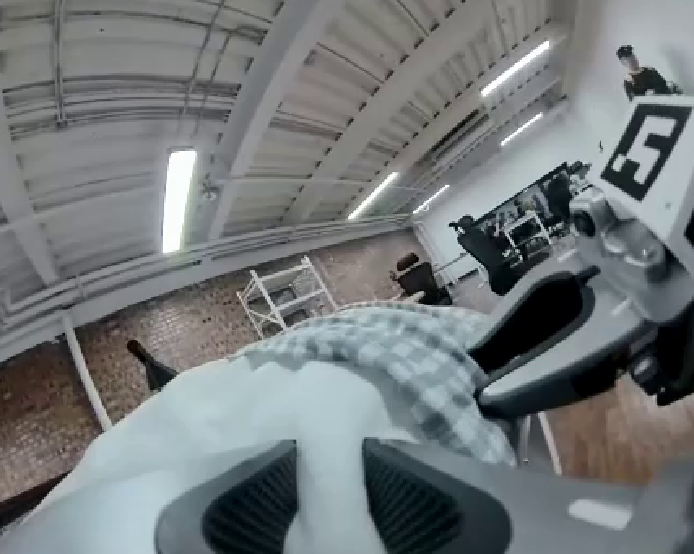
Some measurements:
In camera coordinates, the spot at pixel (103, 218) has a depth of 1.786 m.
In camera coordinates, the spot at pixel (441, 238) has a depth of 5.891 m.
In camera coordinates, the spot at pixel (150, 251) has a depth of 2.614 m.
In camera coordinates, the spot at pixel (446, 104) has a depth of 3.664 m.
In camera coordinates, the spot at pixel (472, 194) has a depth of 5.413 m.
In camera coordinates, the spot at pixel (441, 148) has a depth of 4.826 m.
